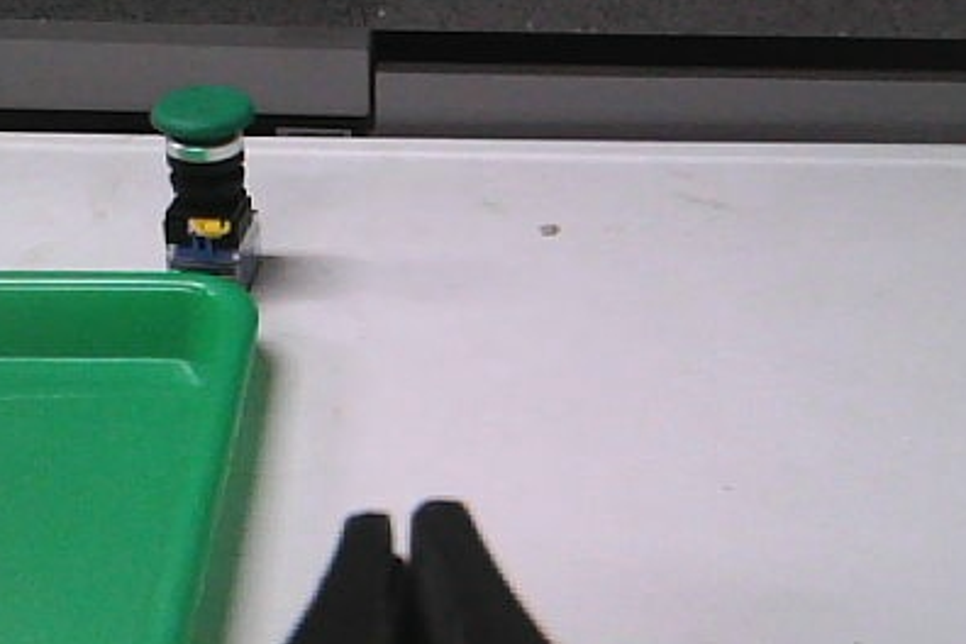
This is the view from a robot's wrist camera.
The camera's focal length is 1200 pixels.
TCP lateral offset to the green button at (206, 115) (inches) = left 3
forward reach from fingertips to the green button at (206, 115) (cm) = 33
